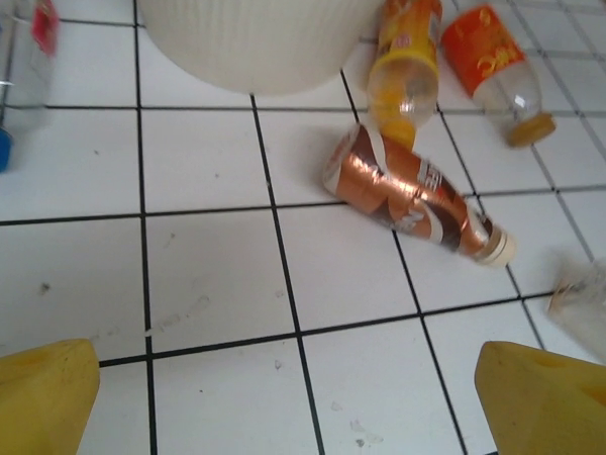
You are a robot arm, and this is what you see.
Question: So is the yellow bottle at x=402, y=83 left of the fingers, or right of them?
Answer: right

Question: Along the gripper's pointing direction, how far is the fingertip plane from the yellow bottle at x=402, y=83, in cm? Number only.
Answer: 30.5

